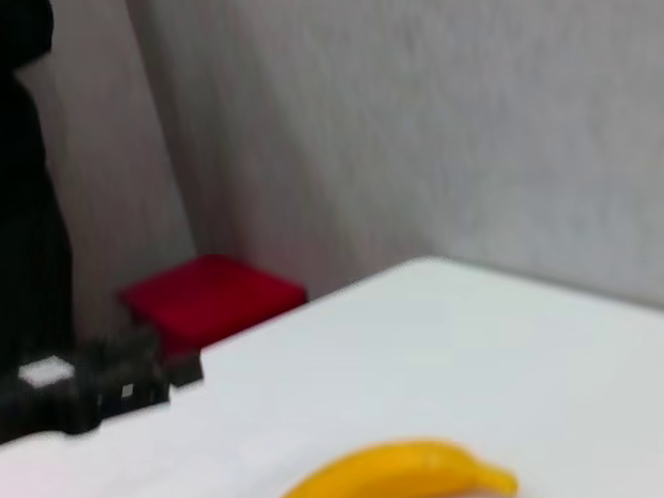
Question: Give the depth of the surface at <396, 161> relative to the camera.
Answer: ~98.6cm.

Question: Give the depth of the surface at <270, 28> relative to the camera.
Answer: ~112.0cm.

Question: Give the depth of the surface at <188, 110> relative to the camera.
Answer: ~143.9cm.

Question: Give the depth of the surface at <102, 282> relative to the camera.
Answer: ~153.3cm.

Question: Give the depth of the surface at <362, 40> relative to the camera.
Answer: ~95.8cm.

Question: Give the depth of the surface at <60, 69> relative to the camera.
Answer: ~144.0cm.

